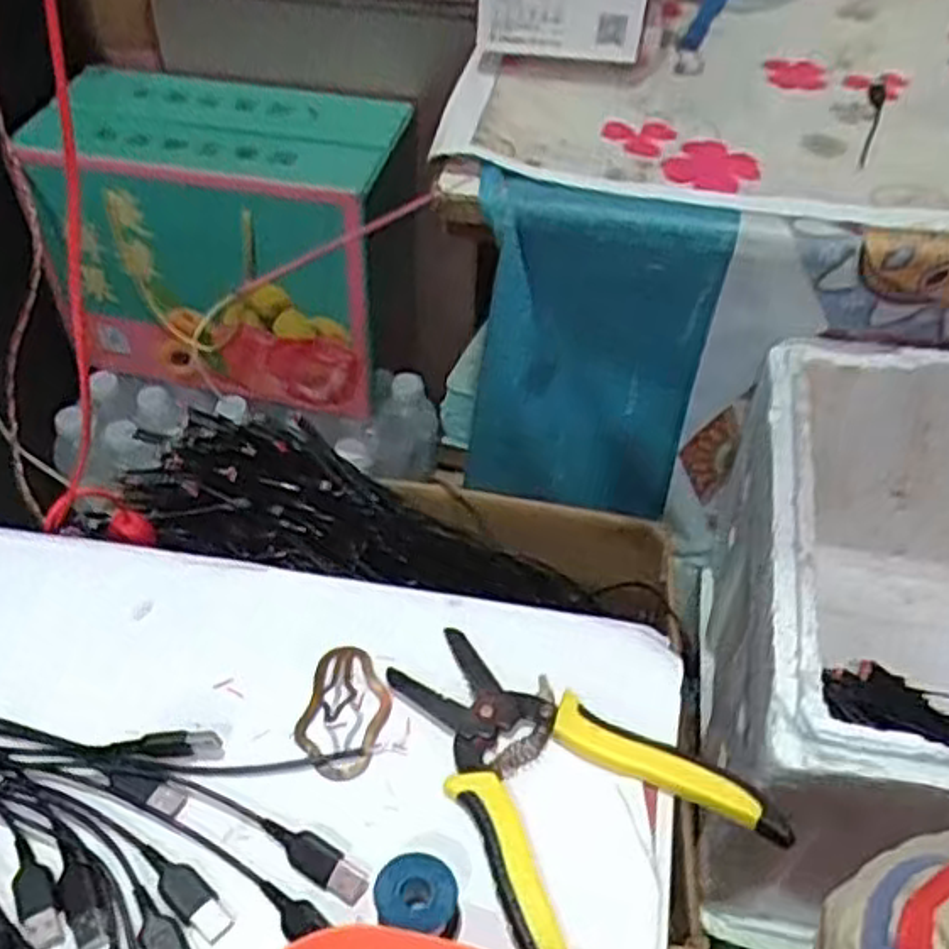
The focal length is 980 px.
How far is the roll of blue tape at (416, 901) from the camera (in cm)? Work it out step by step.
Endpoints: (417, 852), (417, 933)
True size ≈ 3.0 cm
Apparent size = 933 - 852 = 81 px
Distance from the camera = focal length * true size / apparent size = 980 * 3.0 / 81 = 36.3 cm
